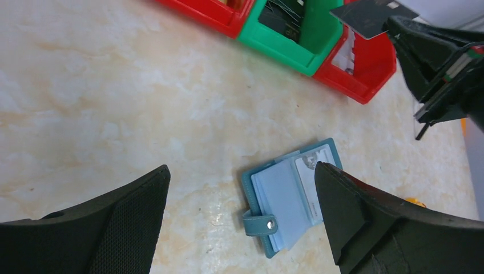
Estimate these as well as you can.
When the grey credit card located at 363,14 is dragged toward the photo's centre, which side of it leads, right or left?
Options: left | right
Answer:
left
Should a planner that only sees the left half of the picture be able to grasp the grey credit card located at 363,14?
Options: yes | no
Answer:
no
